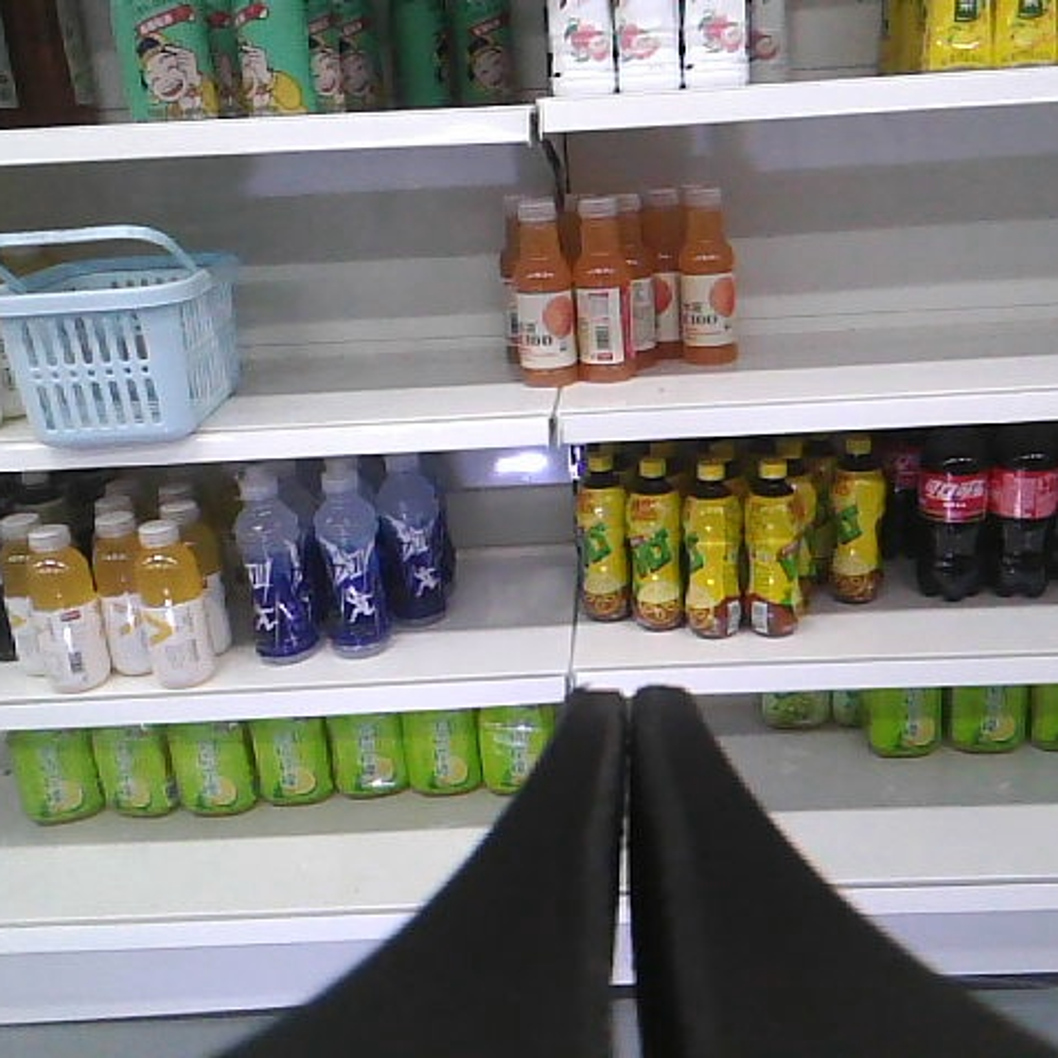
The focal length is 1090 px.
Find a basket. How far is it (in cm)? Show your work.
Position in the image: (120, 342)
Opposite edges: (3, 338), (235, 333)
Size in pixels = sqrt((235 - 3)^2 + (338 - 333)^2) = 232 px
Actual size ≈ 24.0 cm
Depth = focal length * actual size / size in pixels = 1090 * 24.0 / 232 = 112.8 cm
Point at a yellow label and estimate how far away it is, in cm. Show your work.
Position in the image: (1019, 45)
Opposite edges: (995, 33), (1056, 33)
Size in pixels = 1056 - 995 = 61 px
Actual size ≈ 5.8 cm
Depth = focal length * actual size / size in pixels = 1090 * 5.8 / 61 = 103.6 cm
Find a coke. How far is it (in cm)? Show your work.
Position in the image: (957, 452)
Opposite edges: (921, 512), (985, 515)
Size in pixels = sqrt((985 - 921)^2 + (515 - 512)^2) = 64 px
Actual size ≈ 7.2 cm
Depth = focal length * actual size / size in pixels = 1090 * 7.2 / 64 = 122.6 cm
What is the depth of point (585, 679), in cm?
103.6
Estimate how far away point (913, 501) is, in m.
1.332
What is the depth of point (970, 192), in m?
1.350
